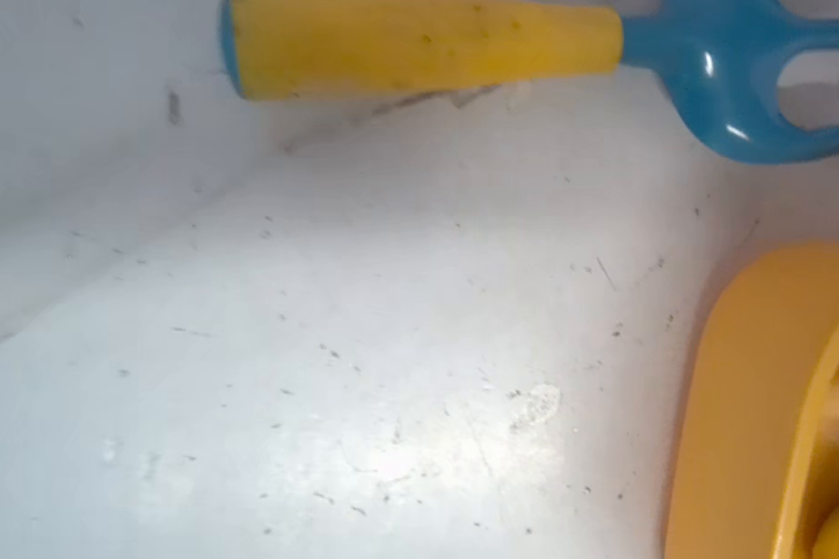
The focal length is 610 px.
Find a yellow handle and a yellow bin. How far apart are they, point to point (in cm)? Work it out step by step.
Yellow handle: at (313, 41), depth ≈ 14.5 cm
Yellow bin: at (793, 435), depth ≈ 15.3 cm
Difference across the image ≈ 14.7 cm
Depth difference = 15.3 - 14.5 = 0.8 cm
Straight-line distance = √(difference across the image² + depth difference²) = √(14.7² + 0.8²) = 14.7 cm
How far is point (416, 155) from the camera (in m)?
0.178
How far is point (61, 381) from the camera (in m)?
0.162
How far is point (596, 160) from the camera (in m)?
0.194
